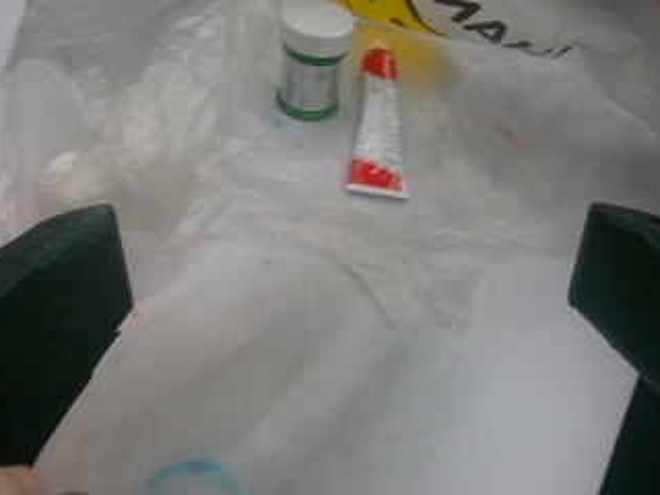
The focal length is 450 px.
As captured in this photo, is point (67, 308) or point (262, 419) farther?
point (262, 419)

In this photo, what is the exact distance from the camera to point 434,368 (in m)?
0.19

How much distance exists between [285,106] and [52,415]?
232 mm

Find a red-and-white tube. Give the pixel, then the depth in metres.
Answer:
(380,128), 0.260 metres

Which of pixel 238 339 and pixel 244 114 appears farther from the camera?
pixel 244 114

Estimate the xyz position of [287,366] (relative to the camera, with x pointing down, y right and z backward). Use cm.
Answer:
(4.8, -1.7, -18.0)

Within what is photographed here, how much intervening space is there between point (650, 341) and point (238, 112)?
23.6cm

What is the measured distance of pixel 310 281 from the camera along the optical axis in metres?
0.20

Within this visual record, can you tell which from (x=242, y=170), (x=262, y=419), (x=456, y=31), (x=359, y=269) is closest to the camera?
(x=262, y=419)

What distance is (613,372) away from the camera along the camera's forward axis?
0.663 feet

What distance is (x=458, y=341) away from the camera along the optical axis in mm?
199

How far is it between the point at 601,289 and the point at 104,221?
0.09 metres

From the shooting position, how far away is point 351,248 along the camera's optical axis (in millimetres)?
218

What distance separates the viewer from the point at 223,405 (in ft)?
0.55

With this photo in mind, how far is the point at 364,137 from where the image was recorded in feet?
0.83

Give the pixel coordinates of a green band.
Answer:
(312, 54)

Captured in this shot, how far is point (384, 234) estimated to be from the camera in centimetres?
22.6

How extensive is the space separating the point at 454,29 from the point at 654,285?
0.26 metres

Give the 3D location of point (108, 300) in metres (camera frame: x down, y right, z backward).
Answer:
(0.009, -0.039, -0.078)

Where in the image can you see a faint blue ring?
(190, 475)
